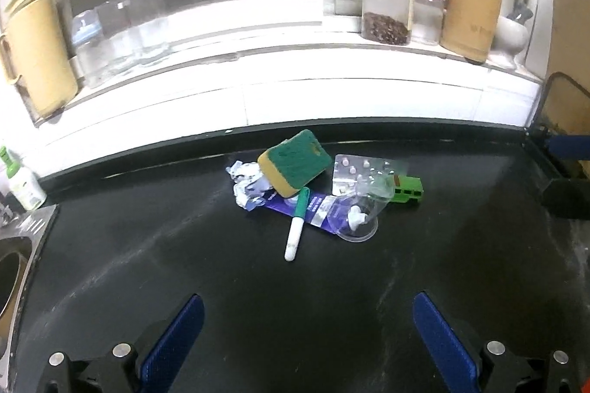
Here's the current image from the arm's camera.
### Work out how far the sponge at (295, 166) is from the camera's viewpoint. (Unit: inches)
The camera is separated from the sponge at (295, 166) by 13.1 inches.

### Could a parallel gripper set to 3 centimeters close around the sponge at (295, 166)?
No

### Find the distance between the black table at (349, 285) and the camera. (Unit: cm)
The distance from the camera to the black table at (349, 285) is 28.2 centimeters.

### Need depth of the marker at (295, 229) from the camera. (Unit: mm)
The marker at (295, 229) lies at roughly 313 millimeters from the camera.

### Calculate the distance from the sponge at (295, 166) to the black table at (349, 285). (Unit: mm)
The distance from the sponge at (295, 166) to the black table at (349, 285) is 160 millimeters.

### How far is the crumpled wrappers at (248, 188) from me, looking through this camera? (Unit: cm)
In camera coordinates, the crumpled wrappers at (248, 188) has a depth of 31.5 centimeters.

